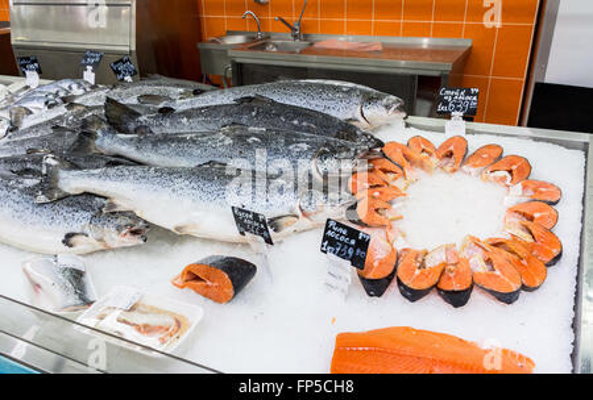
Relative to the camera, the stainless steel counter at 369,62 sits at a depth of 326 cm.
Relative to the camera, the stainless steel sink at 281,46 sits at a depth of 407 cm.
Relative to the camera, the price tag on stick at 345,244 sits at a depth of 135 cm.
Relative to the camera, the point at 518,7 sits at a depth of 338 cm.
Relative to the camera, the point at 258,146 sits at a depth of 170 cm.
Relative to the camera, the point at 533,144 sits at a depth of 190 cm.
